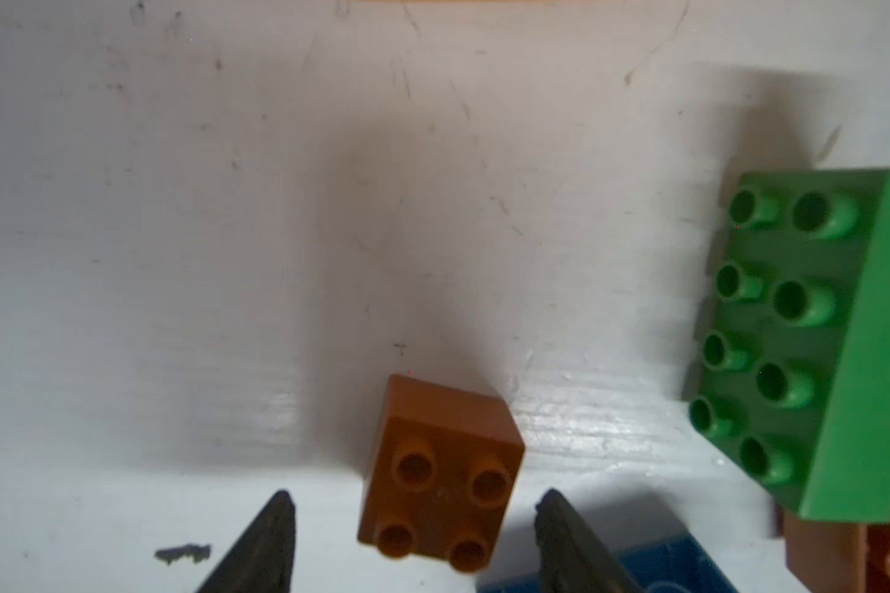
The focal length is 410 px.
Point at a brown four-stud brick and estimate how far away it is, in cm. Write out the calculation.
Location: (442, 475)
Edges: (374, 462), (512, 490)
Apparent size = √((512 − 374)² + (490 − 462)²) = 141 px
Physical size ≈ 3.0 cm
Distance = focal length × physical size / apparent size = 410 × 3.0 / 141 = 8.7 cm
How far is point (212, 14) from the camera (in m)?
0.089
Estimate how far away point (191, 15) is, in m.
0.089
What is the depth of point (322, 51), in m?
0.091
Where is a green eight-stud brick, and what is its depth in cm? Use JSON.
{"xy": [859, 355], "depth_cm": 7.6}
